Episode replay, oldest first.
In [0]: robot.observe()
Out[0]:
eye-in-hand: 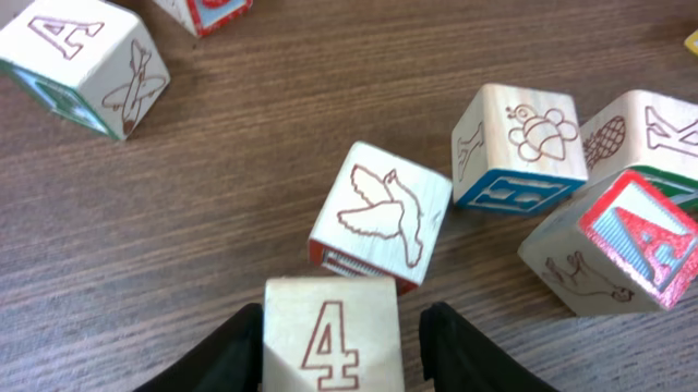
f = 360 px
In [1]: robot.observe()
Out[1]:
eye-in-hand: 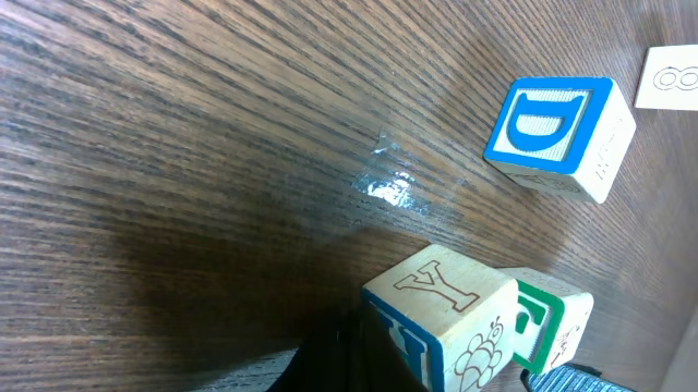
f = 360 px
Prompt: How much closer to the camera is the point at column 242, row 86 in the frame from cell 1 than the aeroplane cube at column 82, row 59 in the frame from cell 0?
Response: 3.2 centimetres.

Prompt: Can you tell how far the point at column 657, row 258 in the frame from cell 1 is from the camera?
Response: Approximately 32.2 centimetres.

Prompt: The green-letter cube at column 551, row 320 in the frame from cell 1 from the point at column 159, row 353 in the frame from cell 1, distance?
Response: Approximately 11.9 centimetres.

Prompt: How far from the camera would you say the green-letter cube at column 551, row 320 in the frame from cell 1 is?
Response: Approximately 12.1 centimetres.

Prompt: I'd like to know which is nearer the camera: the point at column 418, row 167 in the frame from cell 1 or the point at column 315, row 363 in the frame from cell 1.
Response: The point at column 315, row 363 in the frame from cell 1.

